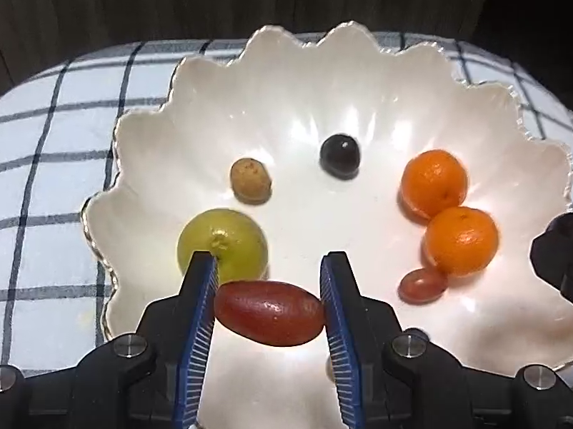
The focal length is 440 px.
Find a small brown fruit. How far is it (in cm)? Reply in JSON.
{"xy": [250, 180], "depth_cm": 27.1}
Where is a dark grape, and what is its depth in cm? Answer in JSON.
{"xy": [339, 155], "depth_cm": 28.7}
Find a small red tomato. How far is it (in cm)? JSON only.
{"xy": [422, 285], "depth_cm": 23.2}
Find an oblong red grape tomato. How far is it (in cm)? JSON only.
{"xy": [269, 312], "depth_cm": 10.6}
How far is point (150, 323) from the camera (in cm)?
8.8
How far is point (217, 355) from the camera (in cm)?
21.0
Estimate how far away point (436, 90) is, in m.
0.301
